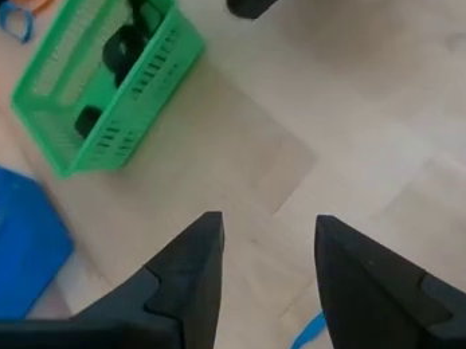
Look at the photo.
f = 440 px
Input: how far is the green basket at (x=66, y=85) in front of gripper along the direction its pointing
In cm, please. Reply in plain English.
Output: Moving straight along its axis, the tool tip reaches the level of the green basket at (x=66, y=85) after 28.4 cm.
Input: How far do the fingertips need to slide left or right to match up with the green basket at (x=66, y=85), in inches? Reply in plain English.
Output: The TCP must translate sideways to align with the green basket at (x=66, y=85), by 6.2 in left.
